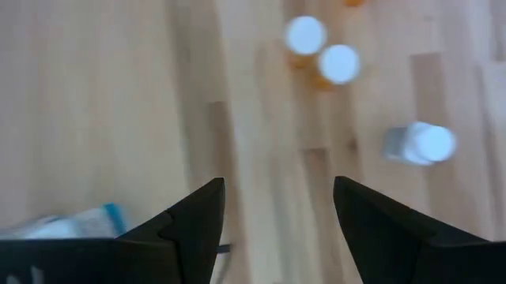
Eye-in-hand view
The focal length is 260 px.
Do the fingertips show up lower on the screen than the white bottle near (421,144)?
Yep.

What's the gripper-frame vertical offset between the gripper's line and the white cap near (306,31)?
7.9 centimetres up.

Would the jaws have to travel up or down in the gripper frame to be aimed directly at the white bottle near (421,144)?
Down.

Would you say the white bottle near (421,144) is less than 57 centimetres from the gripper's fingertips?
Yep.

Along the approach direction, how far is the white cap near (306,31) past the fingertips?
23.2 centimetres.

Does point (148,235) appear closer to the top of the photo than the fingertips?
Nope.

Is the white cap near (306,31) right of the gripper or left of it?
Right.

